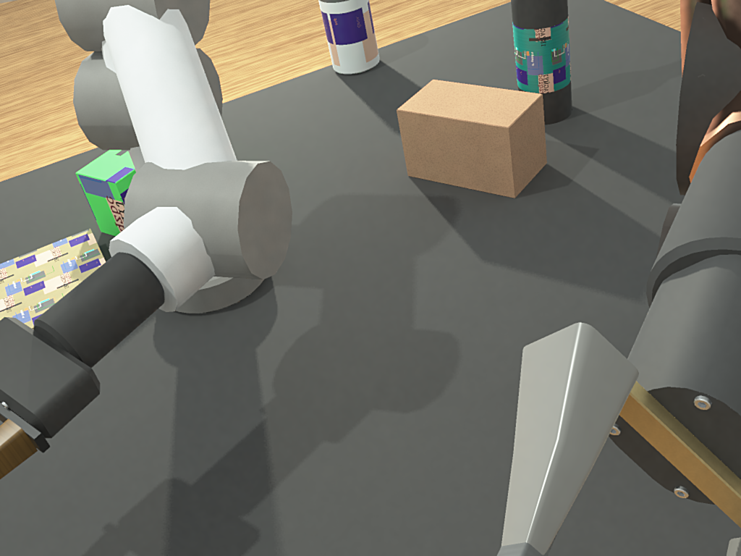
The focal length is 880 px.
**From the box located at <474, 136>, how far is pixel <147, 552>? In centimeters, please. A rough figure will do. Number only.**
50

**Pixel <177, 494> closer than the box located at <474, 136>? Answer yes or no.**
yes

**Say whether pixel <242, 172> is located less than 30 cm from the camera that shot this. Answer yes or no.**
no

